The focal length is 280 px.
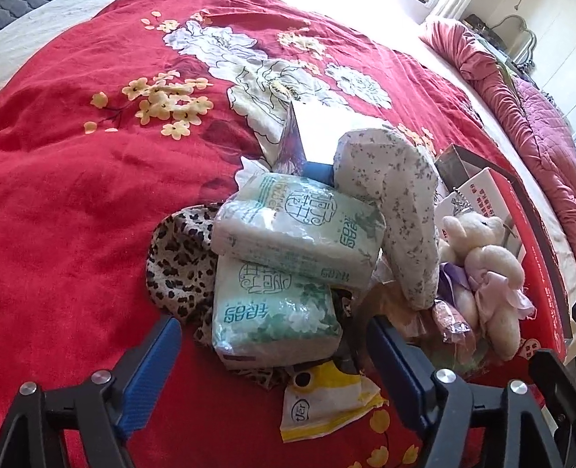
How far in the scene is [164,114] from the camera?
0.212 m

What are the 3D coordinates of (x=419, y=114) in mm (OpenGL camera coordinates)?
(212, 191, -388)

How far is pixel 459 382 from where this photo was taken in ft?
0.207

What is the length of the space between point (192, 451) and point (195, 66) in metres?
0.339

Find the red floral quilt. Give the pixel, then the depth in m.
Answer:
(48,207), 0.131 m

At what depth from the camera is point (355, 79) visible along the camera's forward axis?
14.68 inches

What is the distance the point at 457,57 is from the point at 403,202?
1144 mm

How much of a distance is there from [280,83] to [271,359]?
286 mm

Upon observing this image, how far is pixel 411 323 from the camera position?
0.452 ft

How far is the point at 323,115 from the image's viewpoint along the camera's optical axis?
0.184 m

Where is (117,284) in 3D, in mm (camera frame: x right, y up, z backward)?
(-98, -29, -140)

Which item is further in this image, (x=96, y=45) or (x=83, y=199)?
(x=96, y=45)

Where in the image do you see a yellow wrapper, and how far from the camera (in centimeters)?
[324,404], 12.1 centimeters

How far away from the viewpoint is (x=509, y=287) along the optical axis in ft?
0.395

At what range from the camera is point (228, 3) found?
377mm

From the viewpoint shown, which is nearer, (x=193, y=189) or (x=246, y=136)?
(x=193, y=189)

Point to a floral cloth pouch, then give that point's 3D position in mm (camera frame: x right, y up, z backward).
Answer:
[397,197], at (46, 15, -111)

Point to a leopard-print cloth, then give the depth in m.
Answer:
[177, 257], 0.150 m

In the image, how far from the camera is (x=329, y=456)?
0.416 feet

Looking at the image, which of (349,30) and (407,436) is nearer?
(407,436)

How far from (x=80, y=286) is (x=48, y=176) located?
0.082 m
